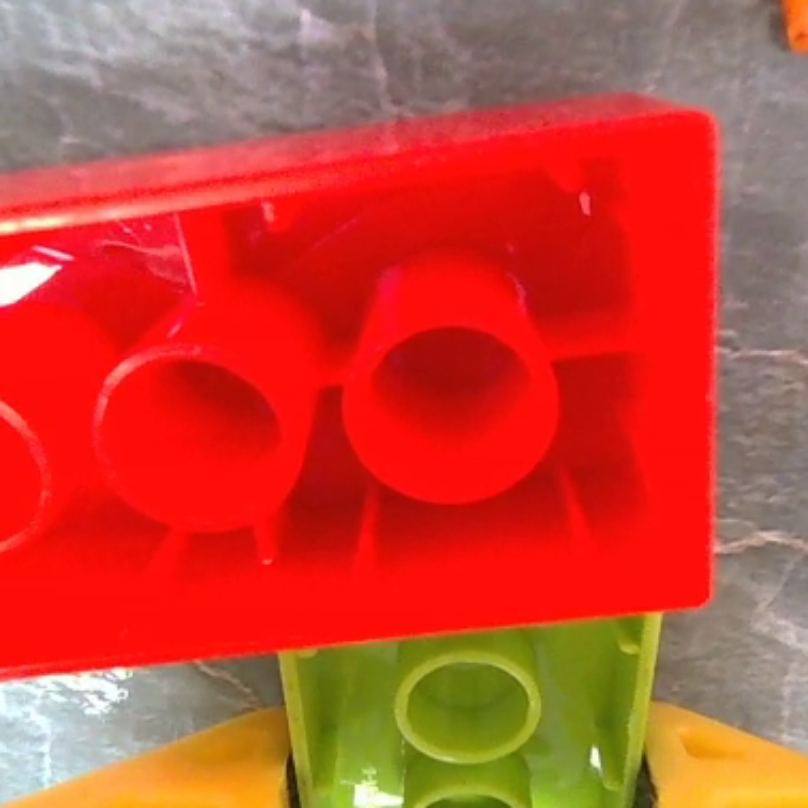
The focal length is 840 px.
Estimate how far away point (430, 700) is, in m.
0.075
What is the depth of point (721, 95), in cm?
6.4
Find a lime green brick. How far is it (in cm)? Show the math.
Position in the image: (467, 779)
Edges: (298, 782), (644, 782)
Size in pixels = 644 - 298 = 346 px
Real size: about 3.0 cm
Distance = focal length * real size / size in pixels = 840 * 3.0 / 346 = 7.3 cm
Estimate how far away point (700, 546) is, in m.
0.056
